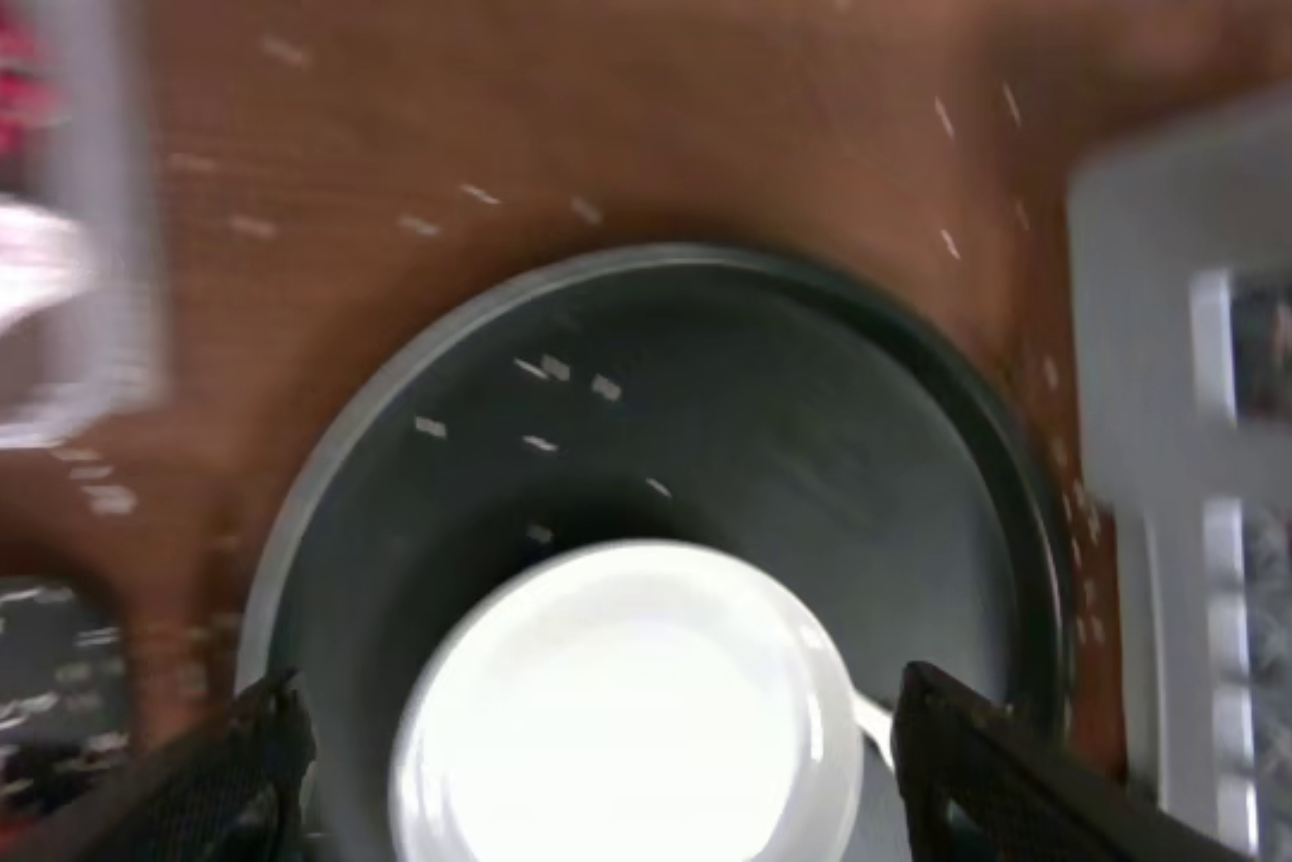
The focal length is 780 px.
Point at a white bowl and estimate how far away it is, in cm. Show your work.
Location: (632, 731)
Endpoints: (410, 701), (850, 701)
Span in the image = 850 - 410 = 440 px
True span: about 19.0 cm
Distance = focal length * true span / span in the image = 780 * 19.0 / 440 = 33.7 cm
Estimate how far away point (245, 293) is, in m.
0.292
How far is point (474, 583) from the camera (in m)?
0.311
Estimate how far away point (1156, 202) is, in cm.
34.9
